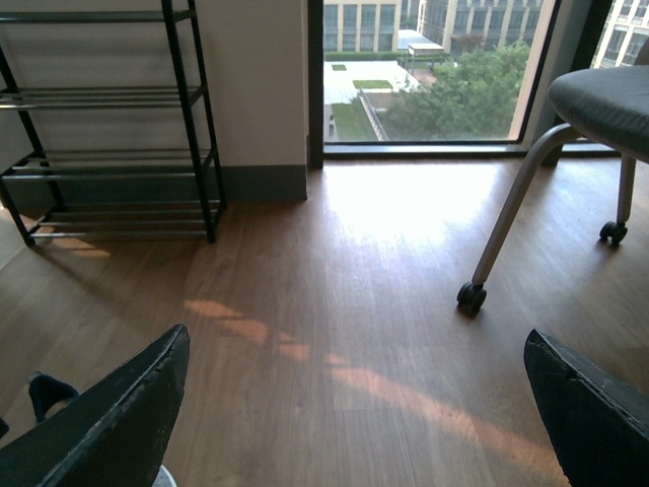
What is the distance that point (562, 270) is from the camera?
951mm

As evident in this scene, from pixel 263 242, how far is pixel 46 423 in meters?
1.00

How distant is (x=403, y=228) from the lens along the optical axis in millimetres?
1113

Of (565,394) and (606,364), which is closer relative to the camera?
(565,394)

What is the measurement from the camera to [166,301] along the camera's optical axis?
0.87 metres

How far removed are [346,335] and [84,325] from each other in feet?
1.72

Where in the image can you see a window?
(426, 71)

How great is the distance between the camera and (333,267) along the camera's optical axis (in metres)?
0.96

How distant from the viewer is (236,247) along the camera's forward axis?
1045mm

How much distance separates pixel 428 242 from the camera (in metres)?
1.05

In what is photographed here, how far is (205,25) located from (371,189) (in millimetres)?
663

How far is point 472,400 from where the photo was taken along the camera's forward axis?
65.9 centimetres

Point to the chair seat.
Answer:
[609, 92]

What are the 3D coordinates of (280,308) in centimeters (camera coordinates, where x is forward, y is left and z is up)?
(84.4, 9.3, -12.6)

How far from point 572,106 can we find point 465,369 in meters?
0.46

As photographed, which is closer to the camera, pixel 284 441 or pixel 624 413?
pixel 624 413

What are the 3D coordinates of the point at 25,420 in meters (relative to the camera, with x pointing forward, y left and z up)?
(0.632, 0.472, -0.272)

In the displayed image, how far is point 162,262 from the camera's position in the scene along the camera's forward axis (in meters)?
0.99

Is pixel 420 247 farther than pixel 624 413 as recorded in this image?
Yes

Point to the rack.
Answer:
(112,151)
